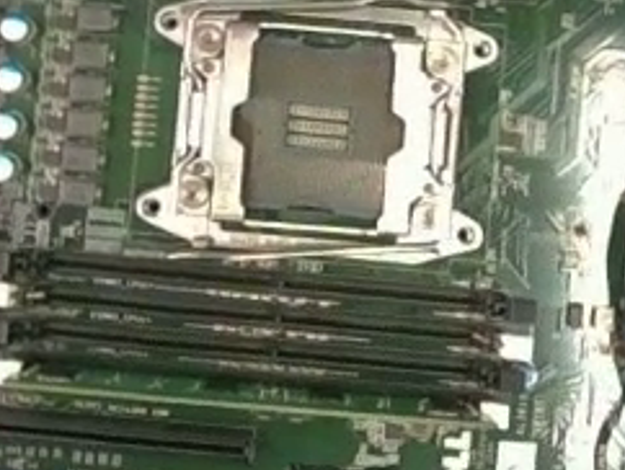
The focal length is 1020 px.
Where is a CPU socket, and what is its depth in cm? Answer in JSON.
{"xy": [316, 107], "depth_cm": 30.4}
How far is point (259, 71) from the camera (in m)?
0.30
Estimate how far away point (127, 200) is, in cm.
30.5
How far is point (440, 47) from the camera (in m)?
0.30
